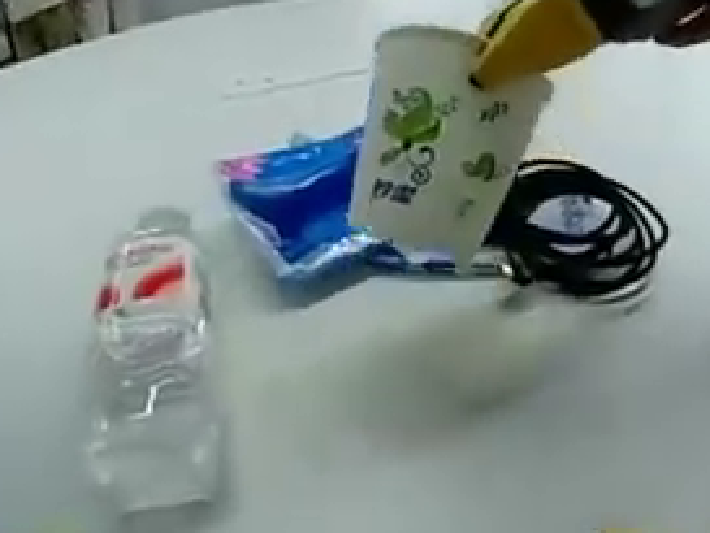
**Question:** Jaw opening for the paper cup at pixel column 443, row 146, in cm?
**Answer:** 5.8

